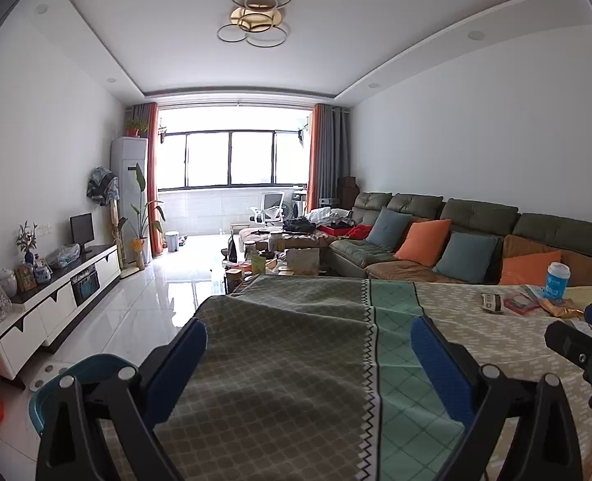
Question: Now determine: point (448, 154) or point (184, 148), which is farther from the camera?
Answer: Point (184, 148)

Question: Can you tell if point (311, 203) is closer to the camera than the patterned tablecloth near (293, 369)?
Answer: No

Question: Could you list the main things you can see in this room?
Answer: There's a long sofa with cushions, a cloth-covered surface, a low white cabinet with a monitor, a tall plant, curtains, windows and a ceiling light.

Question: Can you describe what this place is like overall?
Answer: This is a bright living room with white walls, a shiny pale floor and large windows at the far end. A long sofa runs along the right side and a low white cabinet along the left. The middle of the room looks cluttered, with assorted items piled up beyond the cloth-covered surface in front.

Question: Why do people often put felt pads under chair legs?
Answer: To avoid scratching the floor

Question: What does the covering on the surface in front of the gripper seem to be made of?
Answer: Woven fabric

